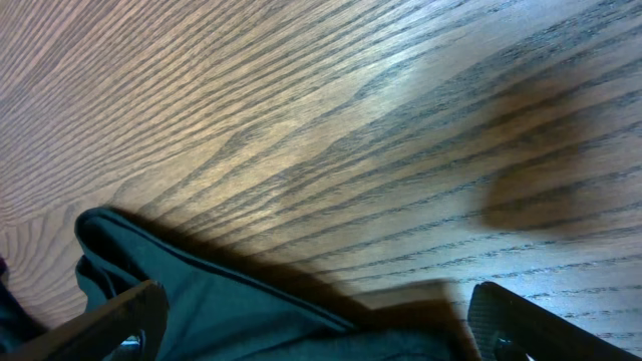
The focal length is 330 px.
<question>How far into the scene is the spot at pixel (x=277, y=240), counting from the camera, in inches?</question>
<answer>It's 6.3 in away.</answer>
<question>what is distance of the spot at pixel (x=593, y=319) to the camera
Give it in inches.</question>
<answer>4.2 in, roughly.</answer>
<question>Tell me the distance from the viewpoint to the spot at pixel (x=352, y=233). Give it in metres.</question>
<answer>0.139 m.</answer>
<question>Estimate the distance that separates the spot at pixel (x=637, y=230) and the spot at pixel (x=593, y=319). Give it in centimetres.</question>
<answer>That's roughly 3.3 cm.</answer>
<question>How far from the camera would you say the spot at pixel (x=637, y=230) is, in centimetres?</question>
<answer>The spot at pixel (x=637, y=230) sits about 9.5 cm away.</answer>
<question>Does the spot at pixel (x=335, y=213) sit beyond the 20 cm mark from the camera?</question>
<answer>No</answer>
